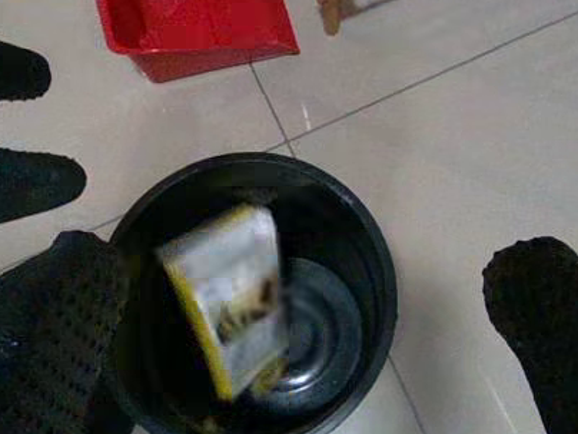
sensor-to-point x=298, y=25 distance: 81.2 centimeters.
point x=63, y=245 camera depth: 8.9 centimeters.
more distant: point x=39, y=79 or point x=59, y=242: Point x=39, y=79.
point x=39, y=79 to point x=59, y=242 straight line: 11.6 centimeters.
